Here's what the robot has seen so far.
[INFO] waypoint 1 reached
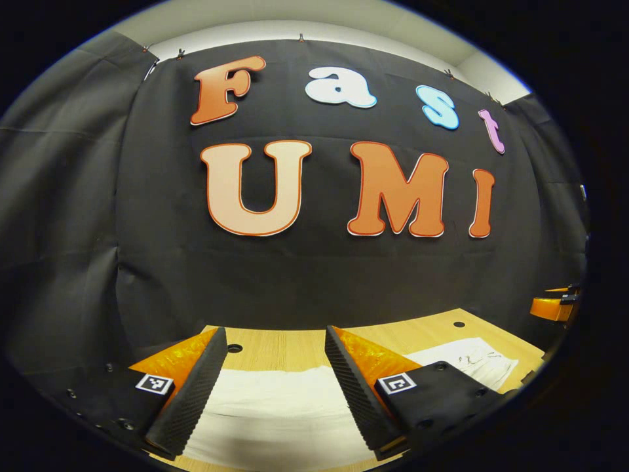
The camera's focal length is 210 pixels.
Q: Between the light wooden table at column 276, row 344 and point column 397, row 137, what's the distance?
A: 861 mm
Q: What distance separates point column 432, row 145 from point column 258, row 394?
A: 954 mm
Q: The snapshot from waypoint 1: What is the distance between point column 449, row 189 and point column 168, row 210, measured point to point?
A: 943 mm
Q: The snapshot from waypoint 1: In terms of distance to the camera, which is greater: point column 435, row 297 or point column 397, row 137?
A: point column 435, row 297
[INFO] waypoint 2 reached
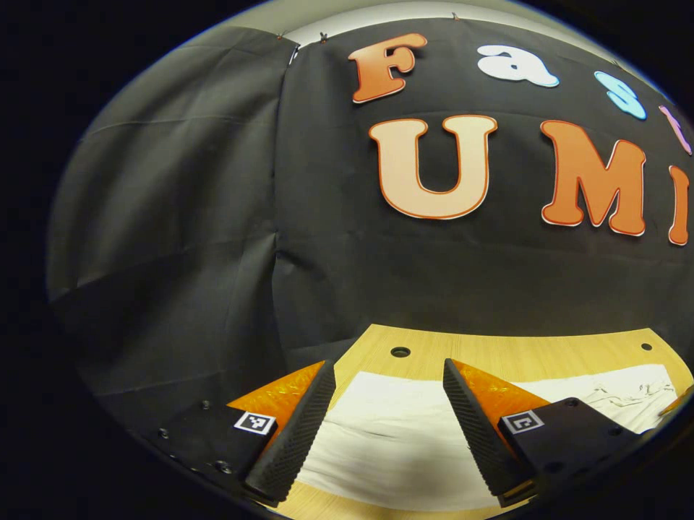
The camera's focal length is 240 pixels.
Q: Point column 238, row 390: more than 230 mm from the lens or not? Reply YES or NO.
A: YES
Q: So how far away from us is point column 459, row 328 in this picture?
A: 615 mm
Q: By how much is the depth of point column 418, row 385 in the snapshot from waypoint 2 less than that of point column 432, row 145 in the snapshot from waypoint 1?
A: 127 mm
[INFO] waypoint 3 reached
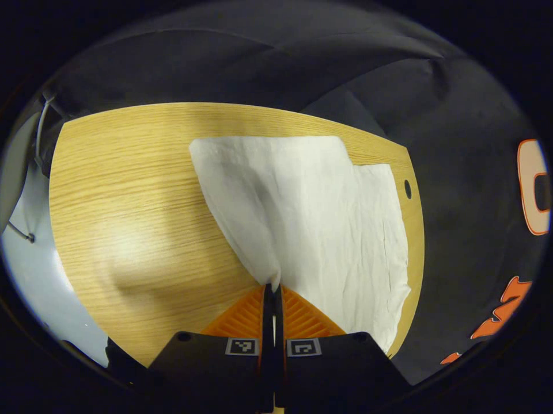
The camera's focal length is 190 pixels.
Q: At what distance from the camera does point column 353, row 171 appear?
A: 251 mm
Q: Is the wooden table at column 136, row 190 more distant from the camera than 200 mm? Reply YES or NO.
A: NO
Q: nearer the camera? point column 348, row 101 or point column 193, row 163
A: point column 193, row 163
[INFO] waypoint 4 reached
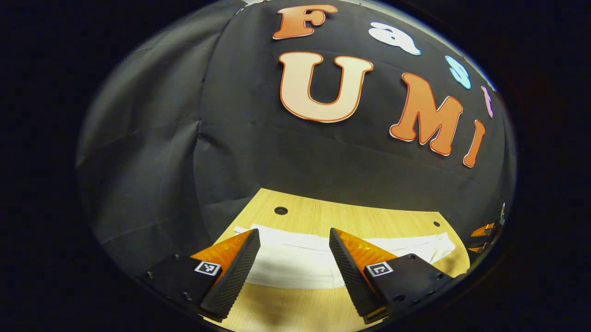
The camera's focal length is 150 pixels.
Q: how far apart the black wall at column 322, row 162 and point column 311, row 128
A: 164 mm
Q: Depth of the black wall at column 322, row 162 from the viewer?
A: 606 mm
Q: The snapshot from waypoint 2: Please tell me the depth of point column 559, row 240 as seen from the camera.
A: 373 mm
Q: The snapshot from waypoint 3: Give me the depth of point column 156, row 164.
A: 115 mm
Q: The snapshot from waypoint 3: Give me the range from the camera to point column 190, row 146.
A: 130 mm
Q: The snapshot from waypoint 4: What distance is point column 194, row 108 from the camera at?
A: 448 mm
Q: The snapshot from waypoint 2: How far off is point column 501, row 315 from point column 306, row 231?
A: 635 mm
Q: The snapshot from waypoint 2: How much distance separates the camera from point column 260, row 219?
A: 658 mm
